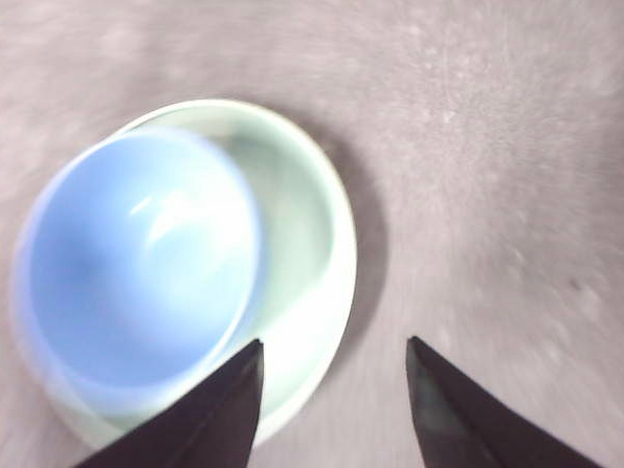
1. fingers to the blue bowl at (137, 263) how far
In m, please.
Approximately 0.191 m.
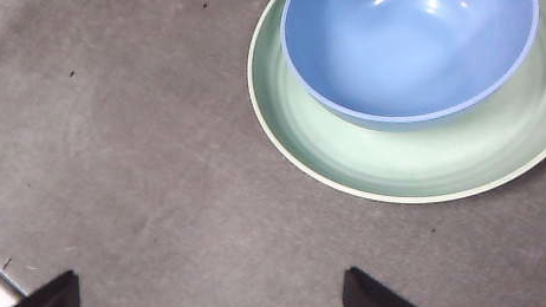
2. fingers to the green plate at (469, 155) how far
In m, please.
Approximately 0.249 m.
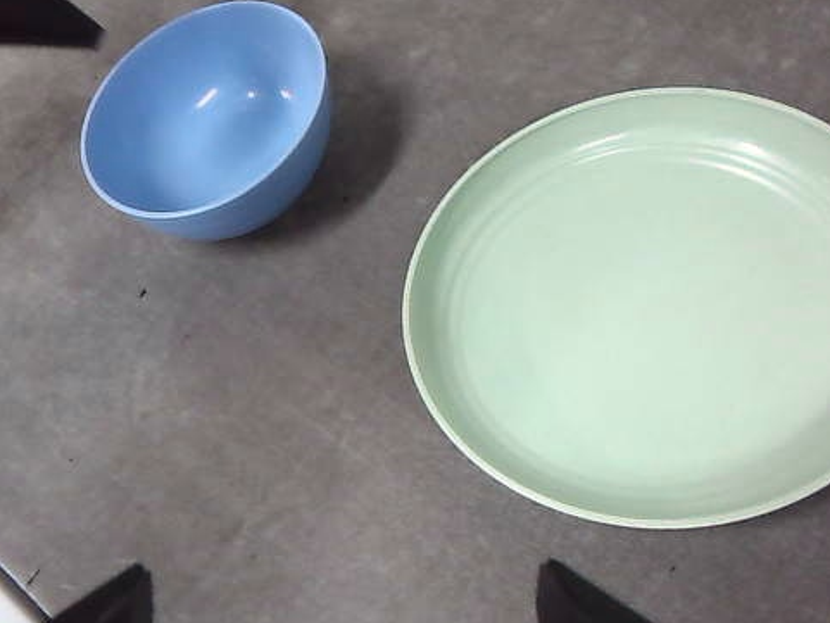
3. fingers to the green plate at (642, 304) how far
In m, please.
Approximately 0.259 m.
